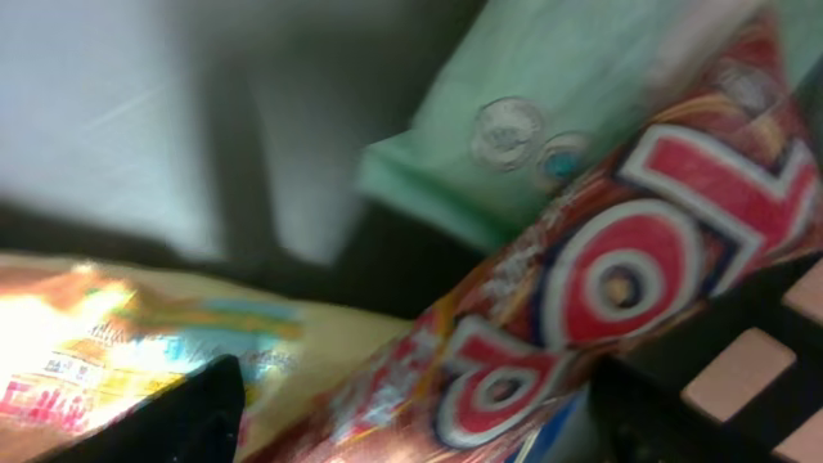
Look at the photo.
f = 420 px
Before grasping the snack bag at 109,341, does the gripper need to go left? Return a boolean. true
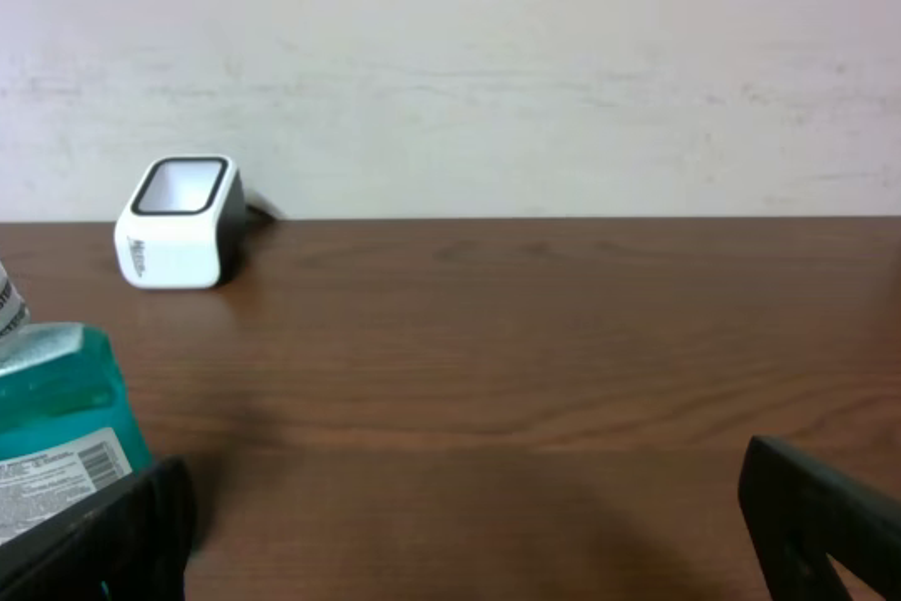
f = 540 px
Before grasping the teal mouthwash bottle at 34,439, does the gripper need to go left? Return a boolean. true
